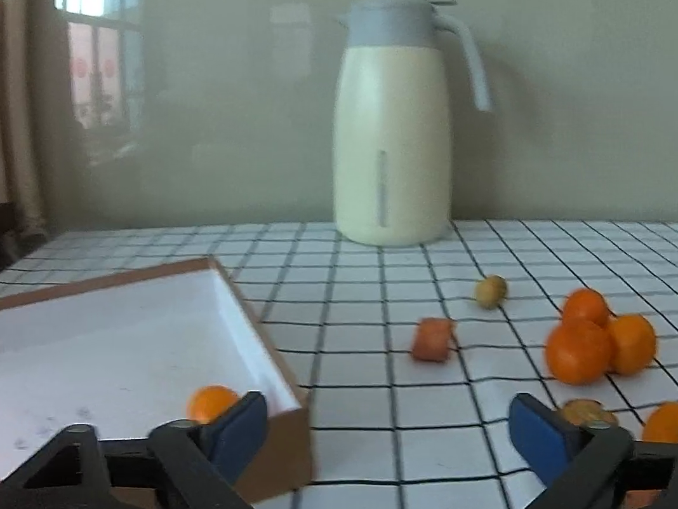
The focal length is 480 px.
Operator: Which side is the cream thermos jug on compared to the shallow cardboard box located at 275,356 in the image, right or left?
Robot: Right
Operator: Using the shallow cardboard box located at 275,356 as the anchor, say whether the small brown-green fruit located at 491,291 is right or left of it in the image.
Robot: Right
Operator: is the reddish fruit located at 432,340 less than 6 cm across
Yes or no?
Robot: Yes
Operator: With respect to the picture, does the cream thermos jug head down or up to reach the reddish fruit located at 432,340?
Robot: Down
